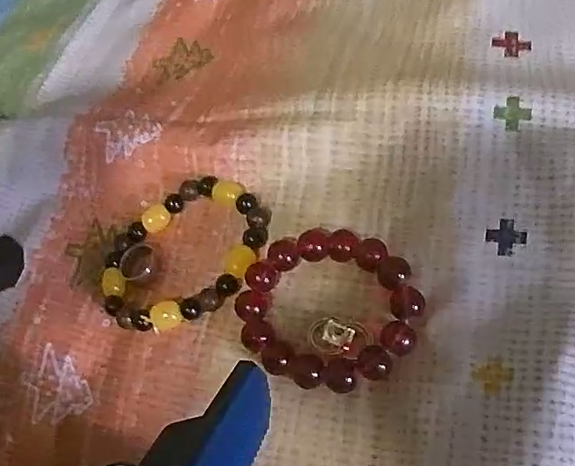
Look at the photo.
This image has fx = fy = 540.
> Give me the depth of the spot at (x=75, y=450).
About 0.218 meters from the camera.
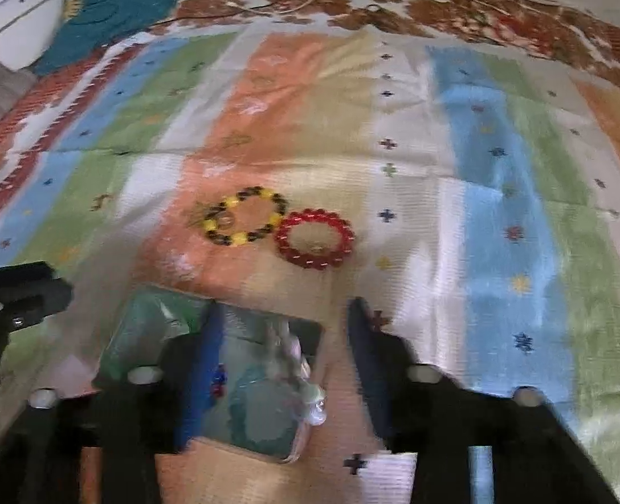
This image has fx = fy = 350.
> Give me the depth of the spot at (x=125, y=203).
About 0.358 meters from the camera.
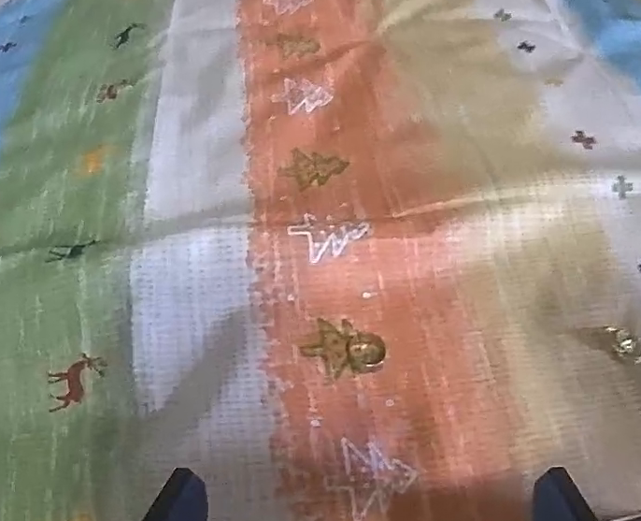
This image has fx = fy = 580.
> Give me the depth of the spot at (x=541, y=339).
About 0.283 meters from the camera.
